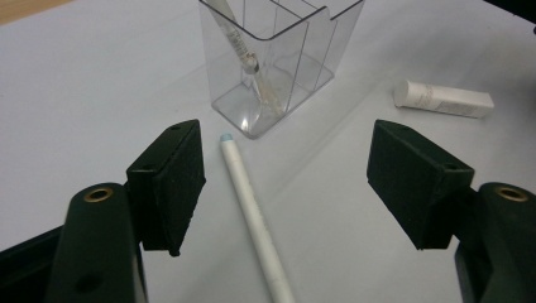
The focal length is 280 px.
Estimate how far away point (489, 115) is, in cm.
28.4
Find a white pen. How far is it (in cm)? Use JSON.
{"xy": [253, 213], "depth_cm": 19.7}
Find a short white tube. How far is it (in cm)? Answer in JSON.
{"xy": [444, 99], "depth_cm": 26.1}
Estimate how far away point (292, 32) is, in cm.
17.0
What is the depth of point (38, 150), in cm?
21.7
